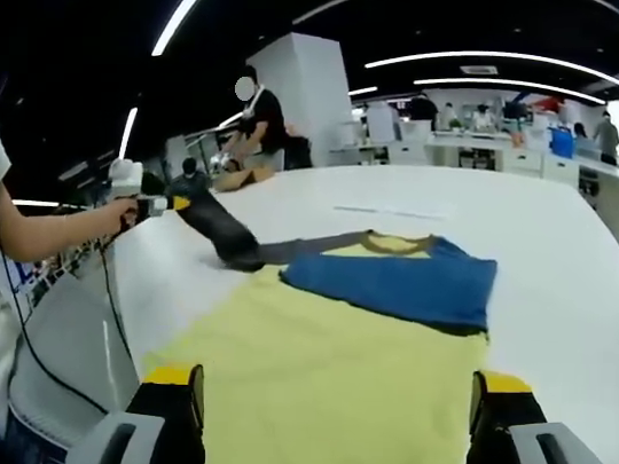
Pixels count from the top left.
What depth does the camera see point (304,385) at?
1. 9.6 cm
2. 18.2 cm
2
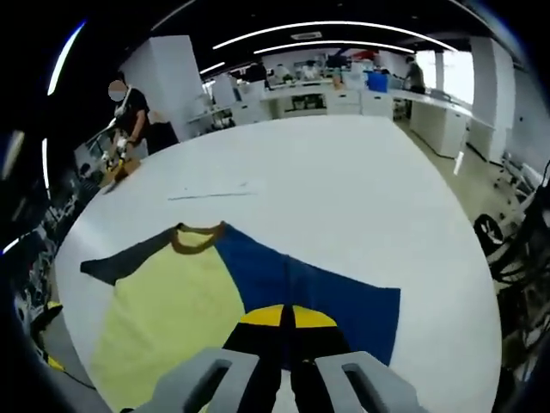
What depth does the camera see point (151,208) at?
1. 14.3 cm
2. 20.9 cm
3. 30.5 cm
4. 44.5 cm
4
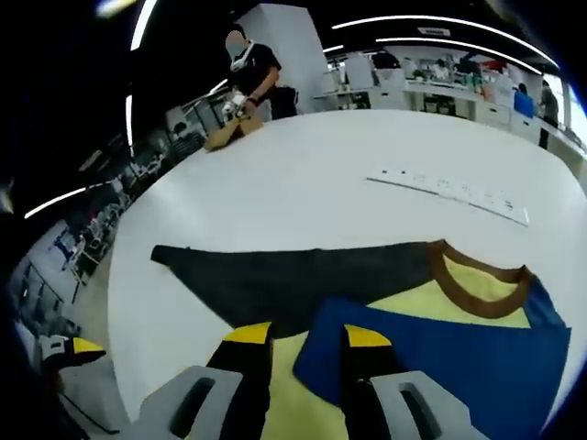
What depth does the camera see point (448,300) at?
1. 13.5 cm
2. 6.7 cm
1
